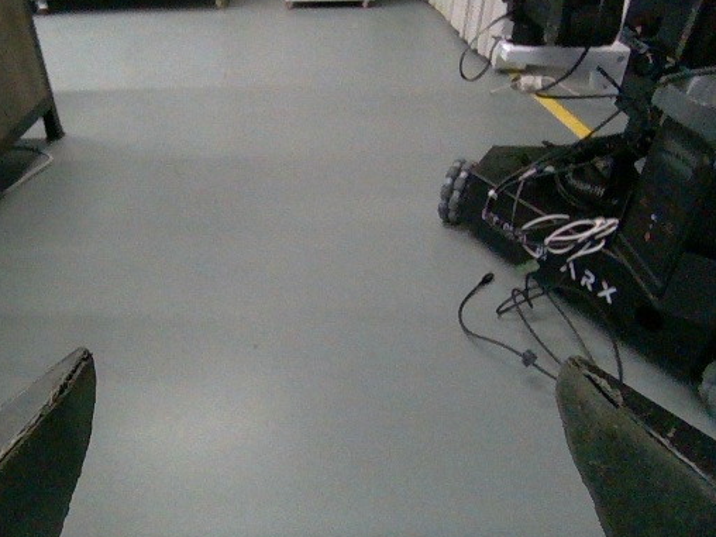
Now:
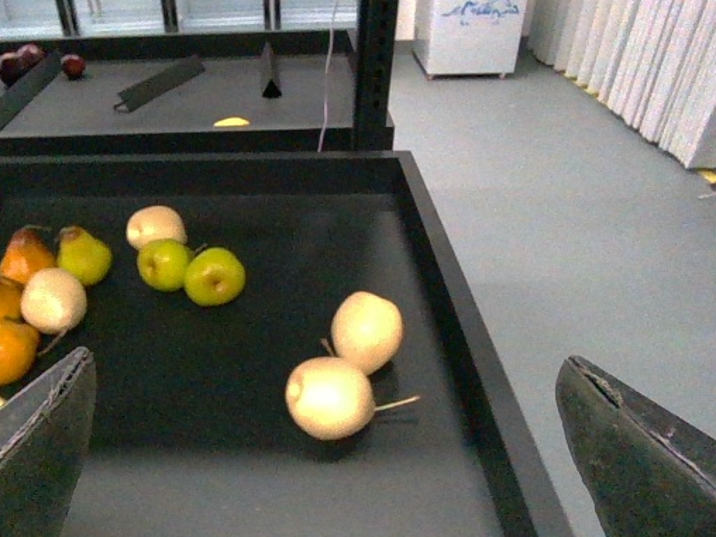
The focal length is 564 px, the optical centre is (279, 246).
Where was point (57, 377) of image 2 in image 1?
on the gripper
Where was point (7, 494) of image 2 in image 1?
on the gripper
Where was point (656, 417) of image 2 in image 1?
on the gripper
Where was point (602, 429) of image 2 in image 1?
on the gripper
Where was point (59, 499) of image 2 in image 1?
on the gripper
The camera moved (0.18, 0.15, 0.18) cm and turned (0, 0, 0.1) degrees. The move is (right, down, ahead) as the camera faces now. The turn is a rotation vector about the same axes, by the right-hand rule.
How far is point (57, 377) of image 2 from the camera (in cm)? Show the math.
Same point in image 1: it moves with the camera, so can't triangulate
Depth by eye ≈ 8.7 cm
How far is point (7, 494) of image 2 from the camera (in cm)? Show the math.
Same point in image 1: it moves with the camera, so can't triangulate
Depth by eye ≈ 7.3 cm
